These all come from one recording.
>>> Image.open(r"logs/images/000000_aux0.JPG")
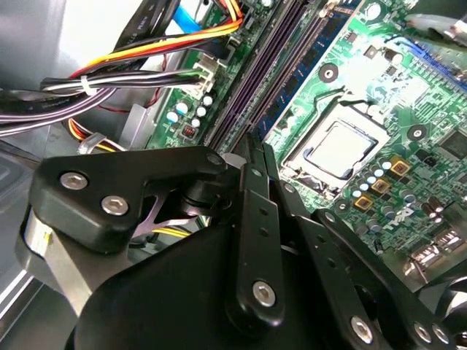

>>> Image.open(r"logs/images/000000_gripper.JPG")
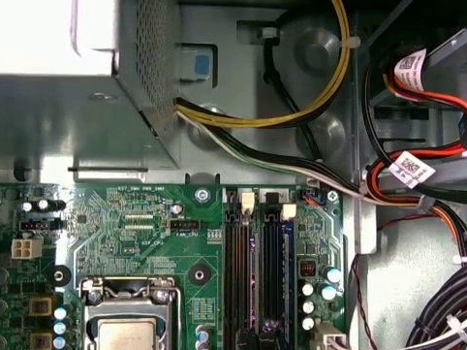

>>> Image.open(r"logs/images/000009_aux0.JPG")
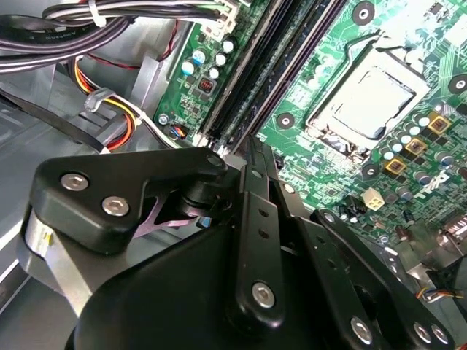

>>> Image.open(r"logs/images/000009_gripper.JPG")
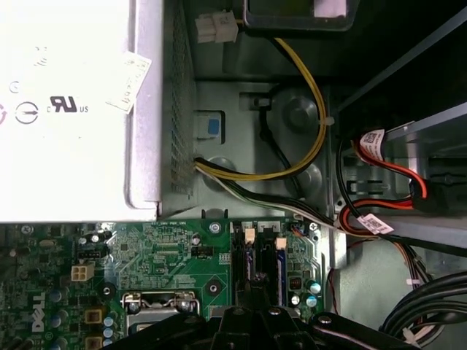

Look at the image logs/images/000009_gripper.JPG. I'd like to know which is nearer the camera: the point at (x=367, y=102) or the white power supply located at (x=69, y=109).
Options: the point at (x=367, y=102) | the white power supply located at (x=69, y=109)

the white power supply located at (x=69, y=109)

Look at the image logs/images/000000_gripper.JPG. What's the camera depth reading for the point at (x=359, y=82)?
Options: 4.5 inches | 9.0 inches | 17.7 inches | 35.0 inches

9.0 inches

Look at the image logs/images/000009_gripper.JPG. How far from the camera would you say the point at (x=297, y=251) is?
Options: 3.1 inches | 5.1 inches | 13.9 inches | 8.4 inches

8.4 inches

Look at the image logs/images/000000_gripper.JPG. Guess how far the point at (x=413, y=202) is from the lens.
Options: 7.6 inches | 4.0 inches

7.6 inches

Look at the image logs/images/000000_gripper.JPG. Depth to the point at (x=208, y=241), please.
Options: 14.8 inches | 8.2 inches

8.2 inches

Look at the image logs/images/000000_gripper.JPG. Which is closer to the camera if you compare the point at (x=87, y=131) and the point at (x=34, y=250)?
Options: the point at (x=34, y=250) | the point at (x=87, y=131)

the point at (x=87, y=131)

